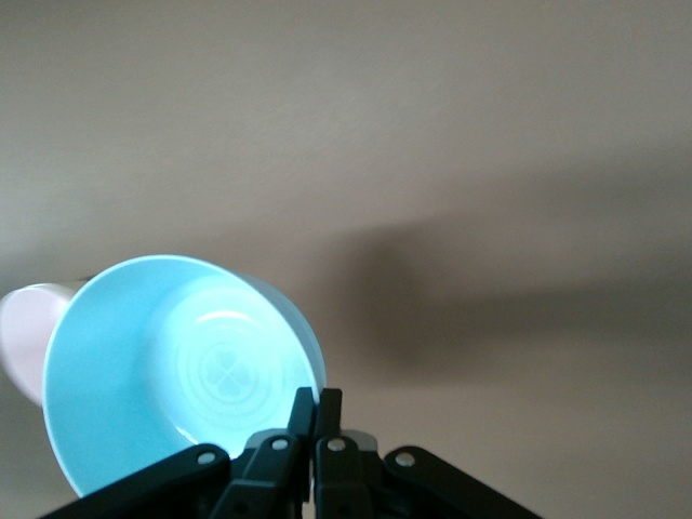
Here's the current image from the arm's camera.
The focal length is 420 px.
At what distance from the camera does pixel 234,288 appear in metres? A rough figure will do. Leave out the unit. -> 0.19
How far away from the viewer does pixel 213,403 sit in metres? A rough figure will do. Leave out the unit. -> 0.20
depth of pixel 408,481
Answer in metres. A rough figure will do. Leave out the unit. -> 0.10
